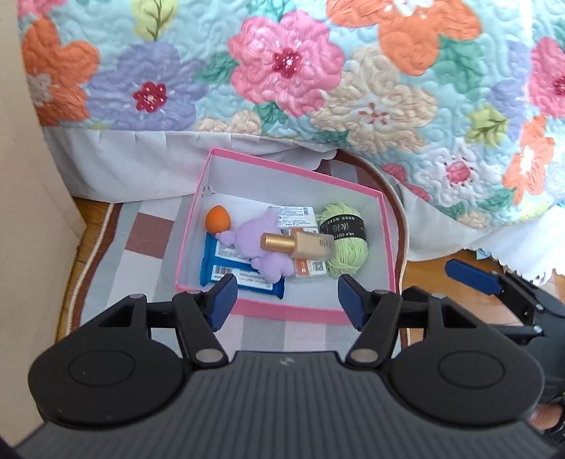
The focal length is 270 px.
Is the width of the orange sponge located at (218, 219) above 2.1 in? (Y/N)
N
For the log: distance between the pink-rimmed white box located at (357, 186) and the purple plush located at (254, 240)?
7.1 in
Estimate the distance from the camera to the floral quilt located at (318, 71).
11.3 in
Please tell me the depth of the gold-capped foundation bottle located at (300, 244) as seen from the camera.
14.4 in
